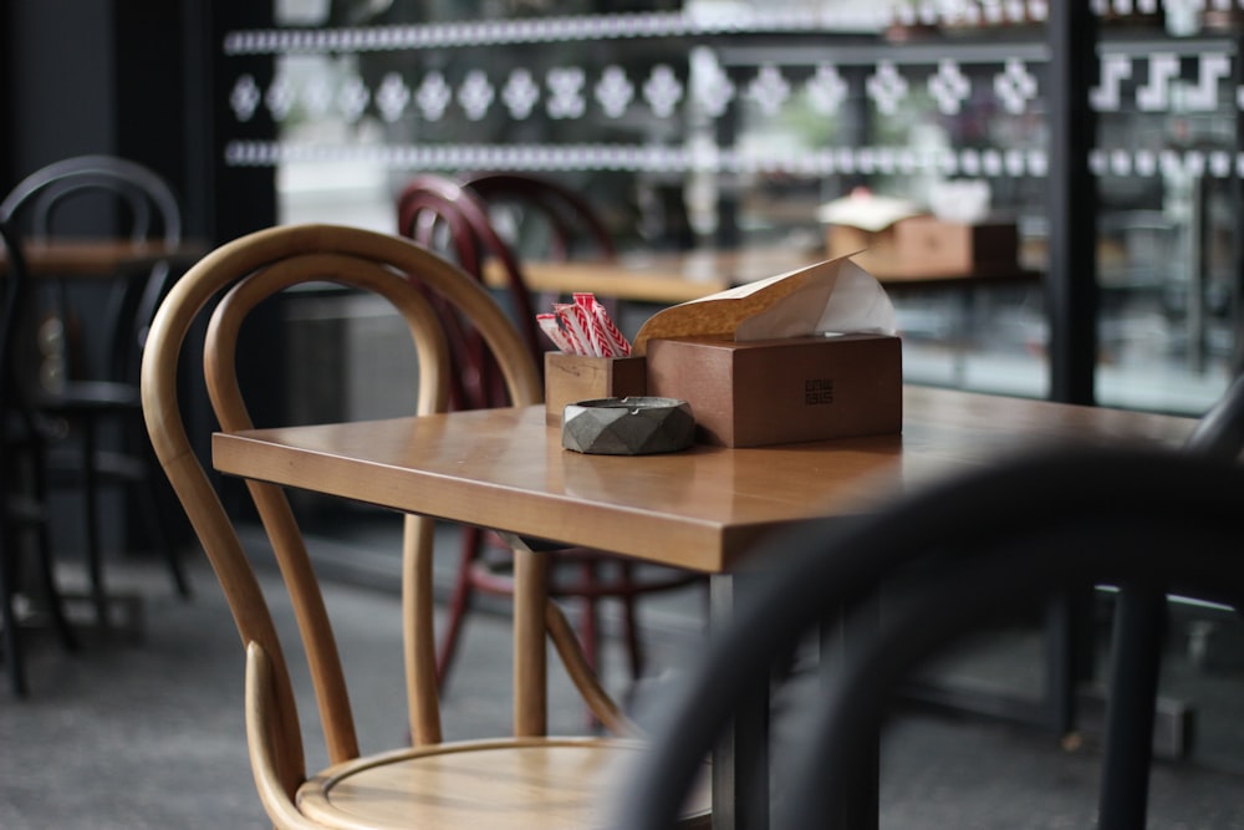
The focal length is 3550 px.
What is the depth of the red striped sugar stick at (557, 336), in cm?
314.0
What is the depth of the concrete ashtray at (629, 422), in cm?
298.3
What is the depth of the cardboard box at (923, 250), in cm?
511.1
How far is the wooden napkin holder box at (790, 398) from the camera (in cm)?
304.1
